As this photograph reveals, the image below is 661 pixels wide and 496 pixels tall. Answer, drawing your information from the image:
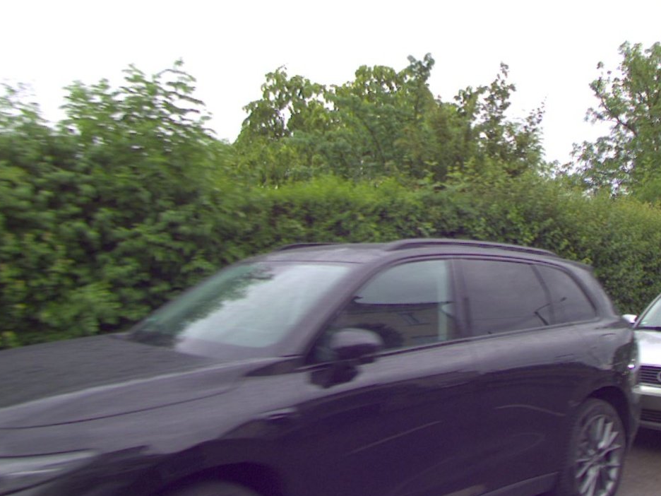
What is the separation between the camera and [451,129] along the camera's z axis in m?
12.0

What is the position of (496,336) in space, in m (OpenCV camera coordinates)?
(0.93, 0.47, 3.83)

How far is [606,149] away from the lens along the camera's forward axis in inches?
1553

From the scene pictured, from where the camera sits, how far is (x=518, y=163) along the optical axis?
38.3 feet

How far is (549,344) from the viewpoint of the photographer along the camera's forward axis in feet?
13.4

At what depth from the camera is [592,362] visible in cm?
426

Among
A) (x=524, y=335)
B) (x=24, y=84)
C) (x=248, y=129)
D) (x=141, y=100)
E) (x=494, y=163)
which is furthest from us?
(x=248, y=129)

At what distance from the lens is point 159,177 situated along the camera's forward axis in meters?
6.45

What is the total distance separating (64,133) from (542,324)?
169 inches

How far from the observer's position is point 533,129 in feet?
40.1

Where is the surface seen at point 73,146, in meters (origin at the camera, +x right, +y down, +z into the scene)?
(-2.18, -0.82, 6.18)

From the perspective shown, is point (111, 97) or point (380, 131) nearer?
point (111, 97)

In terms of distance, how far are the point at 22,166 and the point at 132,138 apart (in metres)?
0.92

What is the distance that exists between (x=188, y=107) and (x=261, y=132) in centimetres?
1858

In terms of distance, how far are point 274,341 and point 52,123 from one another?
404cm

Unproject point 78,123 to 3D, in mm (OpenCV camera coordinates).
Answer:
(-2158, -1026, 6247)

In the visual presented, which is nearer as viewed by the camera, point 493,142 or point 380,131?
point 493,142

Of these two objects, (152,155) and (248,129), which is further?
(248,129)

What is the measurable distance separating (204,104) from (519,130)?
768 centimetres

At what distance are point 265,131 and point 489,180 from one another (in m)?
14.7

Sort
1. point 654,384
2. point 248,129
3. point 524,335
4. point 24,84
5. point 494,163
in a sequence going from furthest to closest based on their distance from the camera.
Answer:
point 248,129 > point 494,163 > point 24,84 > point 654,384 > point 524,335

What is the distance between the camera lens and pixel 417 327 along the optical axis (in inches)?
163

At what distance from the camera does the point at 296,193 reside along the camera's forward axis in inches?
316
